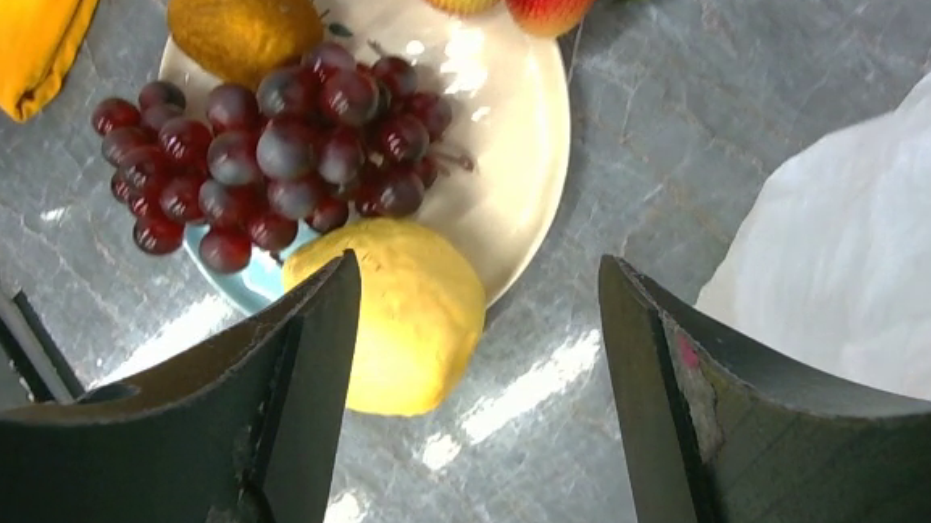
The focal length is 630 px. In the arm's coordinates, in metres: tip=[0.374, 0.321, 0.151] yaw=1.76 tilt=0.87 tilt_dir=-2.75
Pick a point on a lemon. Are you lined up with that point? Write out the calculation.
Lemon: at (423, 299)
Going straight down, the gripper lands at: (550, 227)
Offset right in the image ≈ -0.040 m
Offset up in the image ≈ -0.023 m
Image right, in the arm's axes = (cos(yaw), sin(yaw)) = (cos(1.76), sin(1.76)) = (-0.188, 0.982)
Image up, in the arm's axes = (-sin(yaw), cos(yaw)) = (-0.982, -0.188)
Move = offset right × image right + offset up × image up = -0.040 × (-0.188, 0.982) + (-0.023) × (-0.982, -0.188) = (0.030, -0.035) m
Goal = tip + move = (0.374, 0.321) + (0.030, -0.035) = (0.404, 0.286) m
Length of the move = √(0.030² + (-0.035)²) = 0.046 m
Lined up (within 0.02 m)? 0.046 ≥ 0.02, so no
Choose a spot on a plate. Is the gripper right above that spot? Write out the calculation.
Plate: at (502, 76)
Going straight down, the gripper lands at: (550, 227)
Offset right in the image ≈ -0.020 m
Offset up in the image ≈ 0.064 m
Image right, in the arm's axes = (cos(yaw), sin(yaw)) = (cos(1.76), sin(1.76)) = (-0.188, 0.982)
Image up, in the arm's axes = (-sin(yaw), cos(yaw)) = (-0.982, -0.188)
Move = offset right × image right + offset up × image up = -0.020 × (-0.188, 0.982) + 0.064 × (-0.982, -0.188) = (-0.059, -0.032) m
Goal = tip + move = (0.374, 0.321) + (-0.059, -0.032) = (0.315, 0.289) m
Length of the move = √((-0.059)² + (-0.032)²) = 0.067 m
Lined up (within 0.02 m)? 0.067 ≥ 0.02, so no
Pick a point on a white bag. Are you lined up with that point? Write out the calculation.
White bag: at (854, 239)
Going straight down, the gripper lands at: (550, 227)
Offset right in the image ≈ 0.092 m
Offset up in the image ≈ 0.005 m
Image right, in the arm's axes = (cos(yaw), sin(yaw)) = (cos(1.76), sin(1.76)) = (-0.188, 0.982)
Image up, in the arm's axes = (-sin(yaw), cos(yaw)) = (-0.982, -0.188)
Move = offset right × image right + offset up × image up = 0.092 × (-0.188, 0.982) + 0.005 × (-0.982, -0.188) = (-0.022, 0.089) m
Goal = tip + move = (0.374, 0.321) + (-0.022, 0.089) = (0.352, 0.410) m
Length of the move = √((-0.022)² + 0.089²) = 0.092 m
Lined up (within 0.02 m)? 0.092 ≥ 0.02, so no
